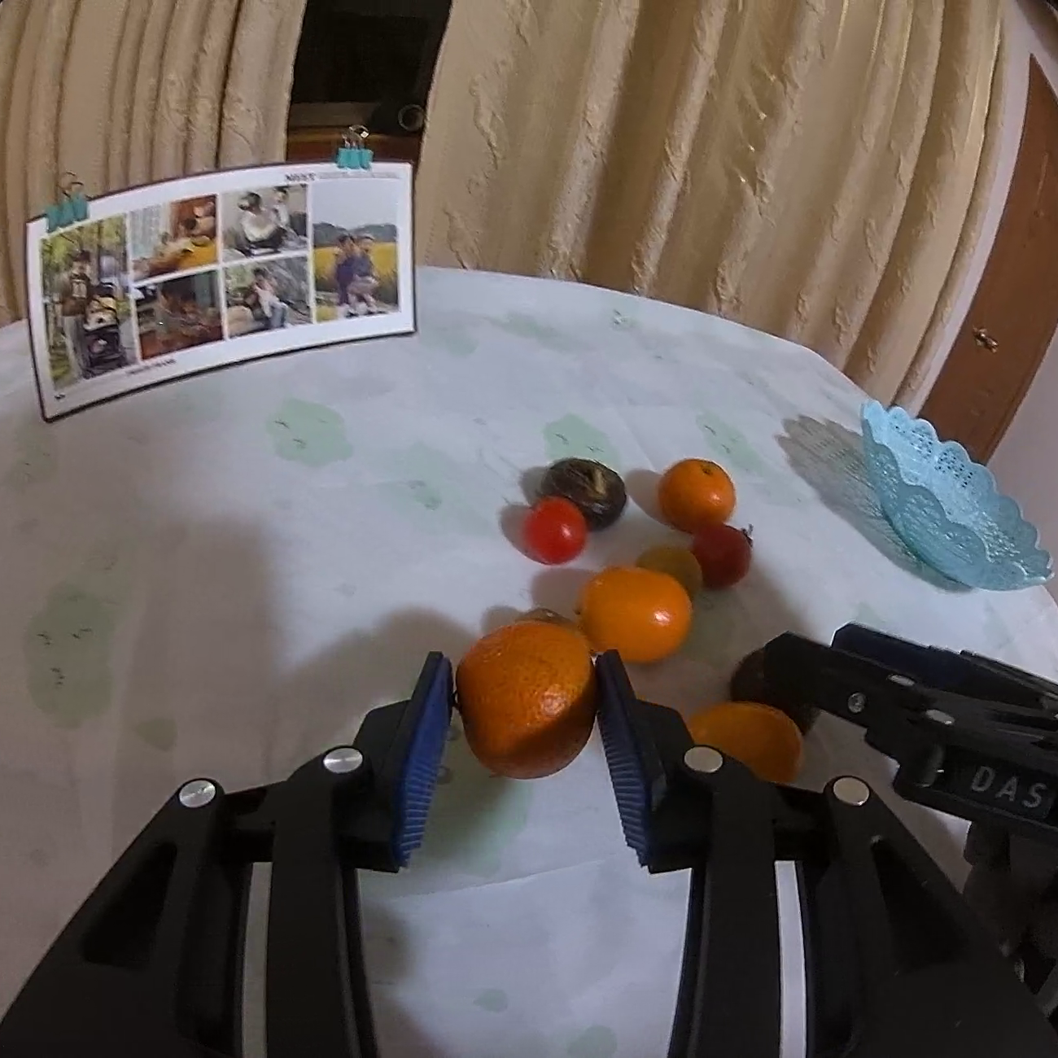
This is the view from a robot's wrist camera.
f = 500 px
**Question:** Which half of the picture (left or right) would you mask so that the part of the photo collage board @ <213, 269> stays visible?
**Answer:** right

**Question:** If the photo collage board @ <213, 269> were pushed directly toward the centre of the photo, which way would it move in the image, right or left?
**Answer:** right

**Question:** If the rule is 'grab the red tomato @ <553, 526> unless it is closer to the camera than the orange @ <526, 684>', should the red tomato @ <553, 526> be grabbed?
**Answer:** yes

